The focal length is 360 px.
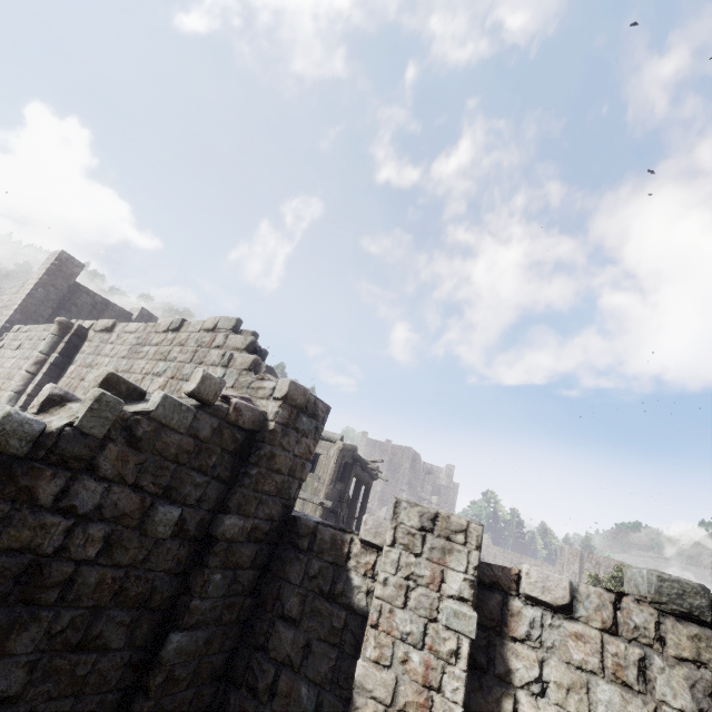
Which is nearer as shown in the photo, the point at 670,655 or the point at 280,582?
the point at 670,655

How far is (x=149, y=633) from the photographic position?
450 cm

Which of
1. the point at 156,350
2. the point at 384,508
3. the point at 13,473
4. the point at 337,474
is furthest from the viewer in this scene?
the point at 384,508

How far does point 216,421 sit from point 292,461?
5.14 feet

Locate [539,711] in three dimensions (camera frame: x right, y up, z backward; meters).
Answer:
(2.20, -4.27, -4.28)

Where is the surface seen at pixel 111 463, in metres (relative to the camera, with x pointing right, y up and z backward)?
(-2.80, -1.23, -4.09)

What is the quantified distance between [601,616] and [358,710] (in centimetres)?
327

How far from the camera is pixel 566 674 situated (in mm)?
4375

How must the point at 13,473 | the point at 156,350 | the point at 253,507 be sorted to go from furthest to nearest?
the point at 156,350, the point at 253,507, the point at 13,473

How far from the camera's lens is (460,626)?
177 inches

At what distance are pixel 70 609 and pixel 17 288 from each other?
24.2m

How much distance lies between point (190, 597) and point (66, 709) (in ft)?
4.63

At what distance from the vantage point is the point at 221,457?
5293mm

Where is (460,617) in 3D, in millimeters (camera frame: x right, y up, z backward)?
(1327, -3343, -4543)

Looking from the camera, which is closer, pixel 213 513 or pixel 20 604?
pixel 20 604

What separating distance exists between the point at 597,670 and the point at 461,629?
1671 millimetres

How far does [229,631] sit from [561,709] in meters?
4.39

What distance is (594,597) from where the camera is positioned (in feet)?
15.3

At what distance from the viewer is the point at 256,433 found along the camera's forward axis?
579 cm

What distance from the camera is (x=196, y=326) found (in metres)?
8.80

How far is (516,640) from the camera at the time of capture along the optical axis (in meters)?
4.63

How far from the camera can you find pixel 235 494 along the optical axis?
5.32 m
